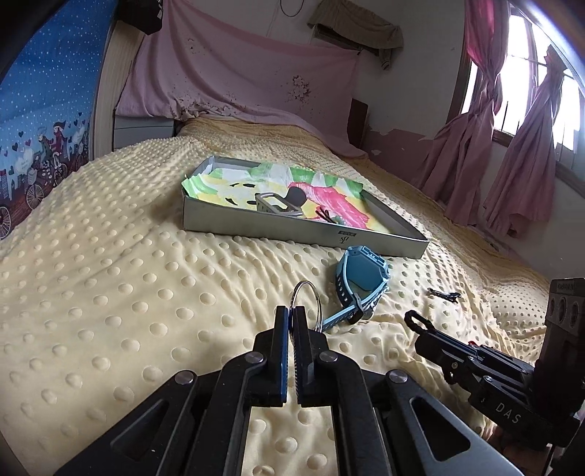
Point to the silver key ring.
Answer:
(305, 304)

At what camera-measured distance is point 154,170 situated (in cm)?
31.2

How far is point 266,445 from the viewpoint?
0.09 m

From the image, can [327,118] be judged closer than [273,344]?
No

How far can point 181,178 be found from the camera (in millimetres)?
324

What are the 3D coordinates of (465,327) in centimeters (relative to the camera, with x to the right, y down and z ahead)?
(21.2, 8.7, 19.9)

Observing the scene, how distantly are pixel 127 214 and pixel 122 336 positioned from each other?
16.2 centimetres

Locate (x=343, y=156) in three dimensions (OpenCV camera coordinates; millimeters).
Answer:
(387, -692, 1449)

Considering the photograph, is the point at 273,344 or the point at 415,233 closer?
the point at 273,344

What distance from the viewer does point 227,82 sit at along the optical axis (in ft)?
3.82

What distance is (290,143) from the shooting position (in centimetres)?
103.6

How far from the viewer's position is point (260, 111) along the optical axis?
1.21 m

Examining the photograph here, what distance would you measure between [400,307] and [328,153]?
1.02 metres

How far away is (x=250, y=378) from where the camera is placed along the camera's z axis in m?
0.07

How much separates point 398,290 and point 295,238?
13.3cm

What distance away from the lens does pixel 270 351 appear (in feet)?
0.28

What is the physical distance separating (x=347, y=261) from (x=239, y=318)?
0.428 feet

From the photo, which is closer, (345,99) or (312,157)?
(312,157)
